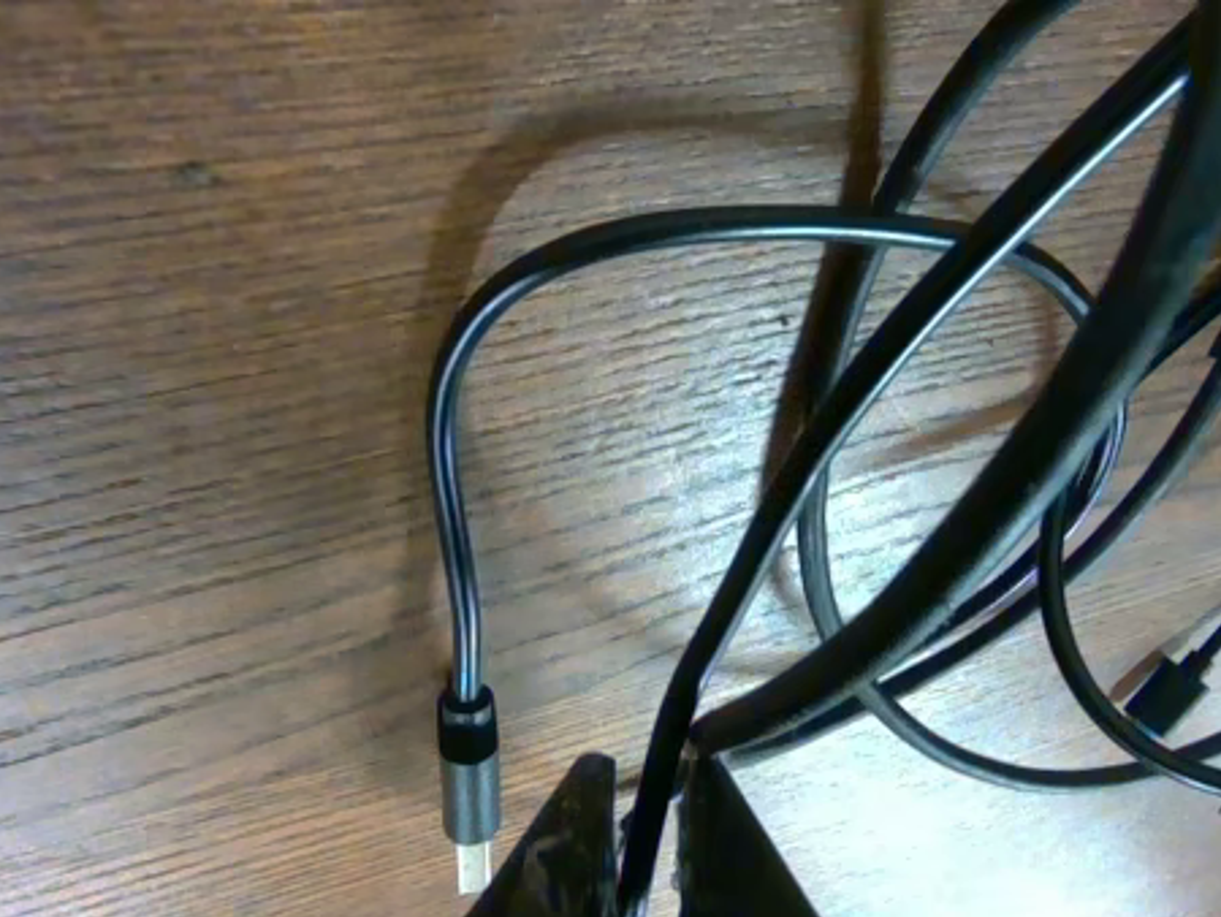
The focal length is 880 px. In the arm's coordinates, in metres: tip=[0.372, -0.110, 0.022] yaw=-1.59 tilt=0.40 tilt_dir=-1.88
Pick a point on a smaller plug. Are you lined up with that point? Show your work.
Smaller plug: pixel (1170, 690)
Going straight down, the gripper lands at: (570, 611)
Offset right in the image ≈ 0.140 m
Offset up in the image ≈ -0.067 m
Image right, in the arm's axes = (cos(yaw), sin(yaw)) = (cos(-1.59), sin(-1.59)) = (-0.019, -1.000)
Image up, in the arm's axes = (-sin(yaw), cos(yaw)) = (1.000, -0.019)
Move = offset right × image right + offset up × image up = 0.140 × (-0.019, -1.000) + (-0.067) × (1.000, -0.019) = (-0.070, -0.139) m
Target = tip + move = (0.372, -0.110) + (-0.070, -0.139) = (0.302, -0.249) m
Distance to move = √((-0.070)² + (-0.139)²) = 0.156 m
Lined up (within 0.02 m)? 0.156 ≥ 0.02, so no
